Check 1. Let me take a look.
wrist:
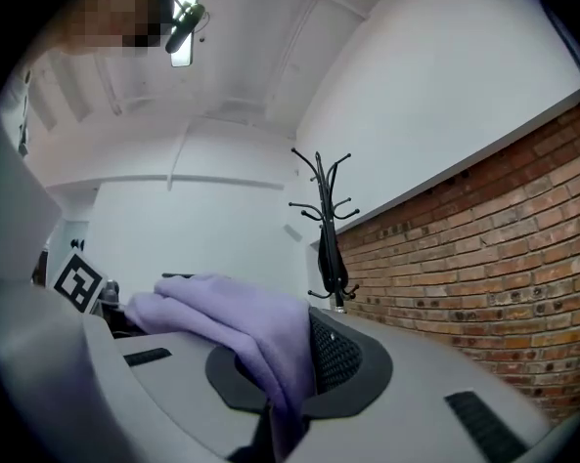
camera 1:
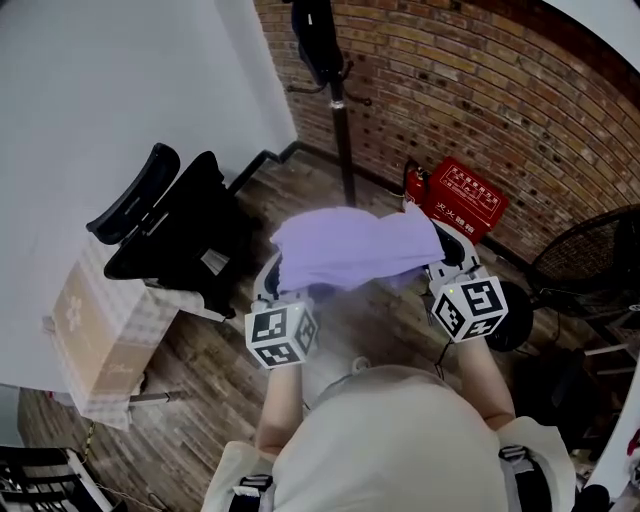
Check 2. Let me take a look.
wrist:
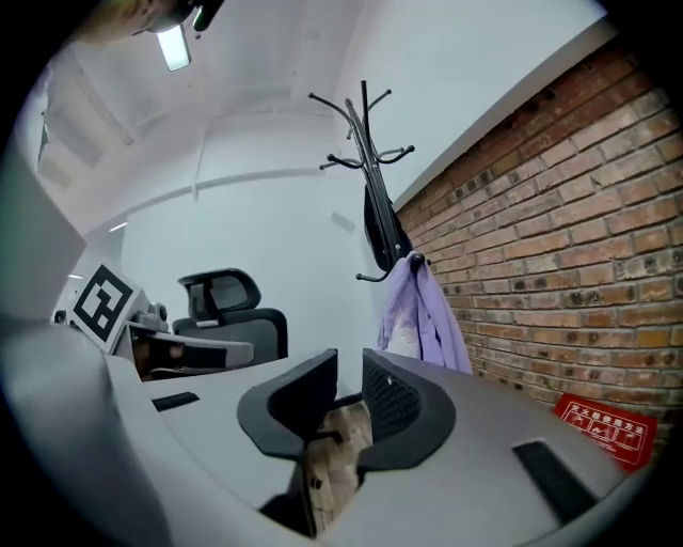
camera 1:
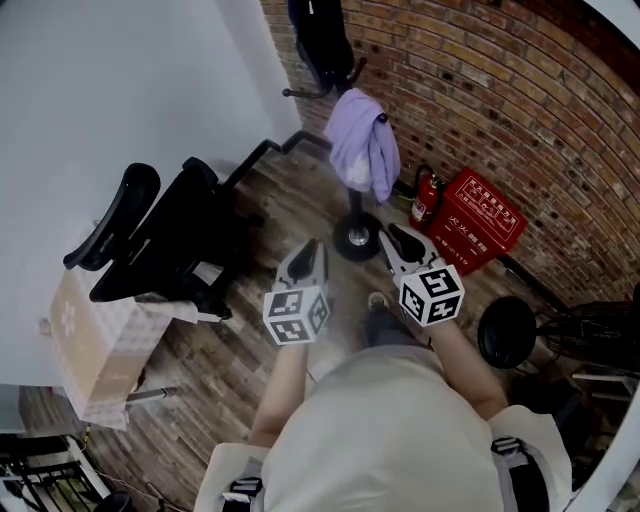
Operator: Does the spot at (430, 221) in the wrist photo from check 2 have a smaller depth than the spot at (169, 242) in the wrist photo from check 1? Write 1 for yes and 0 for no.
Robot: 1
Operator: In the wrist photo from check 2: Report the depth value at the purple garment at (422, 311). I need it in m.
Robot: 0.29 m
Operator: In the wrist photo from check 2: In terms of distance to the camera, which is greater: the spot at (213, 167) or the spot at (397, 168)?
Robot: the spot at (213, 167)
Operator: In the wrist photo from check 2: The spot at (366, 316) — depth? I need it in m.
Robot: 1.27 m
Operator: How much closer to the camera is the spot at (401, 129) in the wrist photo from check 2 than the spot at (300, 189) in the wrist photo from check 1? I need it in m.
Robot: 1.07 m
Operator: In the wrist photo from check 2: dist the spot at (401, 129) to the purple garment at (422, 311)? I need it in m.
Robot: 0.83 m
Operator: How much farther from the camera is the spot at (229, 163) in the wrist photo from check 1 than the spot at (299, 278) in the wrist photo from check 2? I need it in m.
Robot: 0.33 m
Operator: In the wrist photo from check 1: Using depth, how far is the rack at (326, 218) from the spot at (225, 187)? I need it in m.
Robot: 1.25 m
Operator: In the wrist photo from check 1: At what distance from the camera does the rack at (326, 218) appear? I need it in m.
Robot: 0.61 m
